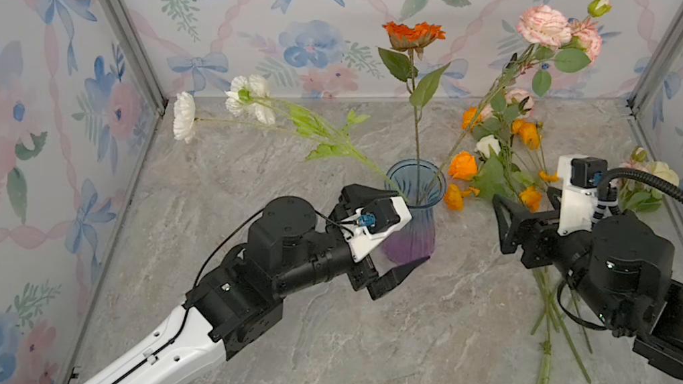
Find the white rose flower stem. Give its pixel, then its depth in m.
(482, 144), 1.106 m
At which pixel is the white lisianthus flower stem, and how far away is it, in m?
(251, 105), 0.703 m
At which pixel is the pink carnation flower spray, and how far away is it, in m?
(547, 37), 0.703 m
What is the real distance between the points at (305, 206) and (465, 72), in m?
0.784
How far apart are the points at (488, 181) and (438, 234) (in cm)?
15.7
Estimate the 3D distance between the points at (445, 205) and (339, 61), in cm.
42.1
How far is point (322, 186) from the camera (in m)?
1.078
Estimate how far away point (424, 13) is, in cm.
108.7
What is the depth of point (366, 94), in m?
1.268
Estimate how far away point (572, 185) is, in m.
0.571
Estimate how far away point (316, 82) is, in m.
1.233
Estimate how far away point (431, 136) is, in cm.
117.1
